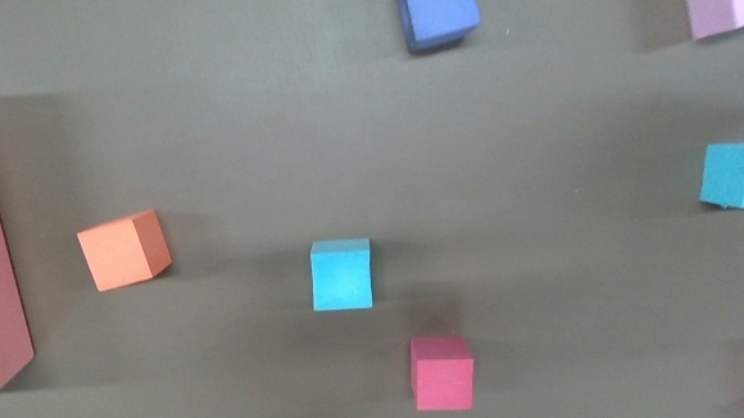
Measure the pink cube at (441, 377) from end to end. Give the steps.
Real span ≈ 7.7 cm
Edge pixels: (441, 337), (441, 409)
Span in the image = 409 − 337 = 72 px
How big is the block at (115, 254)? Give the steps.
Real span ≈ 7.9 cm
Edge pixels: (89, 263), (164, 238)
Span in the image = √((164 − 89)² + (263 − 238)²) = 79 px
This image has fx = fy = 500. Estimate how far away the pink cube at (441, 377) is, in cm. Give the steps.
Depth = focal length × real span ÷ span in the image = 500 × 7.7 ÷ 72 = 53.5 cm
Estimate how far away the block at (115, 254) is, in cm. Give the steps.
Depth = focal length × real span ÷ span in the image = 500 × 7.9 ÷ 79 = 50.0 cm
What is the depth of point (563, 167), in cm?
52.2
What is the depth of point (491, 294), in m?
0.557
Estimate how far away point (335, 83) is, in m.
0.506
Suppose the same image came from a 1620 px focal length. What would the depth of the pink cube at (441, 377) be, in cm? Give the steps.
Depth = focal length × real span ÷ span in the image = 1620 × 7.7 ÷ 72 = 173.2 cm
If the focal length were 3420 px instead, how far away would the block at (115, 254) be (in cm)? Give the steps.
Depth = focal length × real span ÷ span in the image = 3420 × 7.9 ÷ 79 = 342.0 cm
